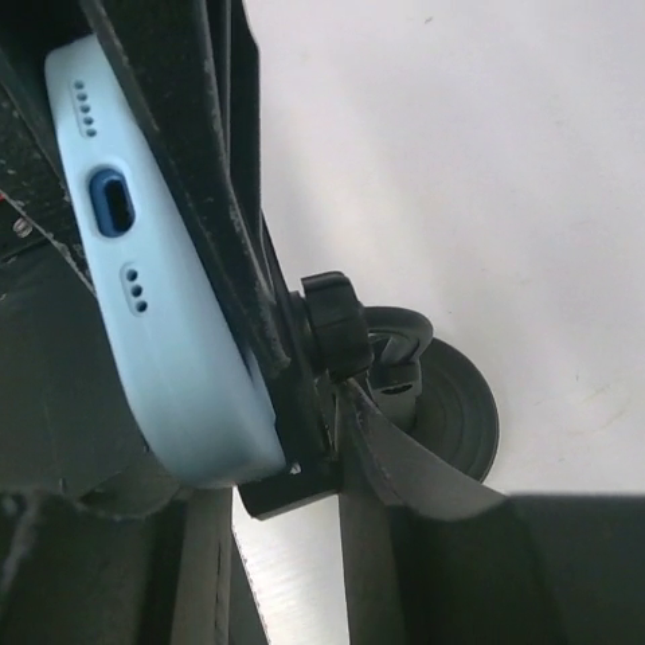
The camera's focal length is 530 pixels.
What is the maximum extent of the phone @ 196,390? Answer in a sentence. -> Taking its longest dimension, the phone @ 196,390 measures about 2.8 inches.
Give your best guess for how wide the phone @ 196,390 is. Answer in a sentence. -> The real width of the phone @ 196,390 is roughly 0.6 inches.
